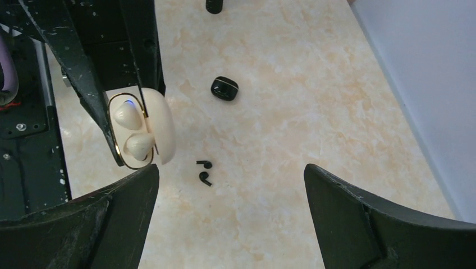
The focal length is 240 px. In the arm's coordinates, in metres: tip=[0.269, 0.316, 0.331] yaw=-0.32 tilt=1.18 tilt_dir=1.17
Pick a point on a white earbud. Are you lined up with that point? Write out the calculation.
White earbud: at (126, 116)
Spot straight below the gripper: (202, 197)
Offset right in the picture ≈ -0.067 m
Offset up in the picture ≈ 0.033 m
Picture right, in the arm's axes = (cos(yaw), sin(yaw)) = (cos(-0.32), sin(-0.32)) = (0.949, -0.315)
Picture up, in the arm's axes = (-sin(yaw), cos(yaw)) = (0.315, 0.949)
Move = offset right × picture right + offset up × picture up = -0.067 × (0.949, -0.315) + 0.033 × (0.315, 0.949) = (-0.053, 0.052) m
Target = tip + move = (0.269, 0.316) + (-0.053, 0.052) = (0.216, 0.368) m
Length of the move = √((-0.053)² + 0.052²) = 0.074 m
Lined up (within 0.02 m)? 0.074 ≥ 0.02, so no
